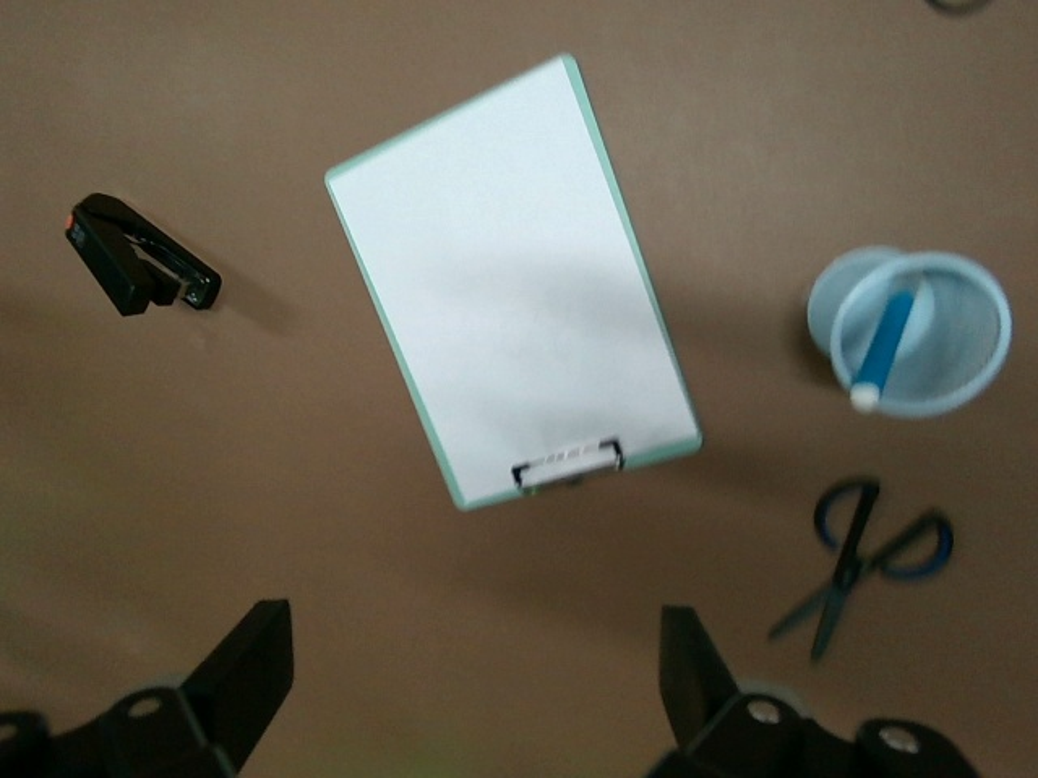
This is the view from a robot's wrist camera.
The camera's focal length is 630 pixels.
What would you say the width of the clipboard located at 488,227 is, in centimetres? 21.9 cm wide.
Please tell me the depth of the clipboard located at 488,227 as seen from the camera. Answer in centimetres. It's 49.0 cm away.
